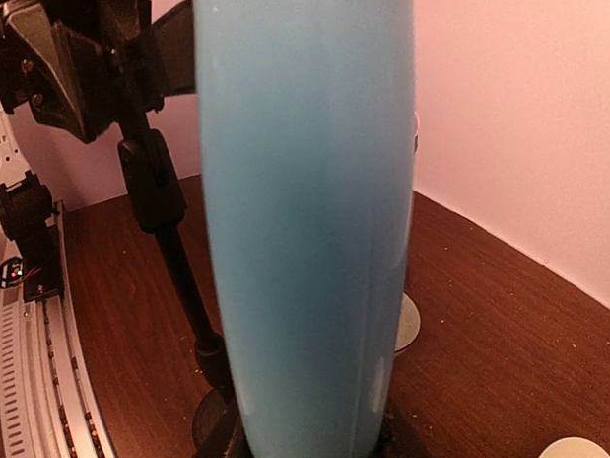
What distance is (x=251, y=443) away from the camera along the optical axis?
0.219 feet

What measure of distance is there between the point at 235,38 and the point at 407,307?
0.369 meters

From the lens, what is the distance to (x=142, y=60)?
10.8 cm

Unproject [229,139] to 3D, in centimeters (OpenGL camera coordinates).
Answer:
(-0.9, 1.1, -3.8)

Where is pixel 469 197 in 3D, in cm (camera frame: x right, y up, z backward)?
(35.3, 6.6, -65.6)

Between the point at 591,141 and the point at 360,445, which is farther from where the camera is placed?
the point at 591,141

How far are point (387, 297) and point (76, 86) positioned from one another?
12.8cm

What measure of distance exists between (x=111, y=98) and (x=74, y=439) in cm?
33.1

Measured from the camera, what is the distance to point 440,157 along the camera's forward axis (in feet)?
2.269

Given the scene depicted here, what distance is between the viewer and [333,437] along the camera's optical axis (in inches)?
2.13

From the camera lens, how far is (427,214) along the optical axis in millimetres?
651

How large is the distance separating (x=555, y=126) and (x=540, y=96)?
62 millimetres

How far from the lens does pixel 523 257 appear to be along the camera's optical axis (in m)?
0.546

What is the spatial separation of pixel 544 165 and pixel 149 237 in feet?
2.375

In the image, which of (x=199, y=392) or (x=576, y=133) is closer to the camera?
(x=199, y=392)

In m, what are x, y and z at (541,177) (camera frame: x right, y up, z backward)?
(0.445, 0.097, -0.516)

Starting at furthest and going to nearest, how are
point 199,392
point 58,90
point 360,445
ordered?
1. point 199,392
2. point 58,90
3. point 360,445

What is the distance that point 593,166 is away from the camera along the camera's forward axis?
1.397ft

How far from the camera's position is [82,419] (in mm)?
255

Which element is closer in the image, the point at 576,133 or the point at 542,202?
the point at 576,133

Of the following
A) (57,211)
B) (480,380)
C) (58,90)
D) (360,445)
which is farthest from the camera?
(57,211)

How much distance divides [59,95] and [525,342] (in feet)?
1.754

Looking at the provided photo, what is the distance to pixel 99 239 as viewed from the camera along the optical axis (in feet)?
1.669
